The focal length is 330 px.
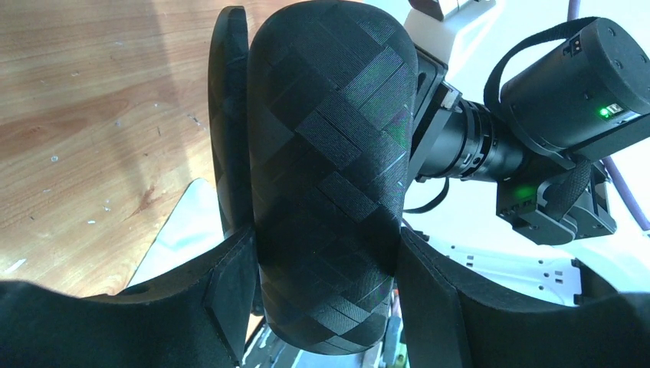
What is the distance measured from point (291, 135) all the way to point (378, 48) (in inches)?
1.43

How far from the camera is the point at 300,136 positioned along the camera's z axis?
104mm

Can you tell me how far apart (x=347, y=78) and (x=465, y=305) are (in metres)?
0.07

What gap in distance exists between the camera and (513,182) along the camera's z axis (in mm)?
253

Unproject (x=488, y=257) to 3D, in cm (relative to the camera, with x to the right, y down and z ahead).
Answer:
(21.8, 9.7, 45.5)

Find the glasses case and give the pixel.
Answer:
(330, 152)

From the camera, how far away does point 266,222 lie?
123 mm

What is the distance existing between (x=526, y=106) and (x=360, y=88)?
5.79 inches

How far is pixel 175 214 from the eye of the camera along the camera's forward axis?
0.24m

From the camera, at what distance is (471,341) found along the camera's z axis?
0.06 meters

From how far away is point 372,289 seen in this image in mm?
128

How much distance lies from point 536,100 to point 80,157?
0.26m

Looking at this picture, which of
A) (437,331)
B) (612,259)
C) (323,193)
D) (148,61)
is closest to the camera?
(437,331)

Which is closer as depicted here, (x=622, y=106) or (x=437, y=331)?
(x=437, y=331)

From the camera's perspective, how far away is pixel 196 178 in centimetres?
25.8

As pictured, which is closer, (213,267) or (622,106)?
(213,267)

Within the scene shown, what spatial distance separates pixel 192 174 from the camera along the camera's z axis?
25.3 cm

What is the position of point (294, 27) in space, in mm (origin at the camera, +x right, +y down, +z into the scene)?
(-10, -46, 95)
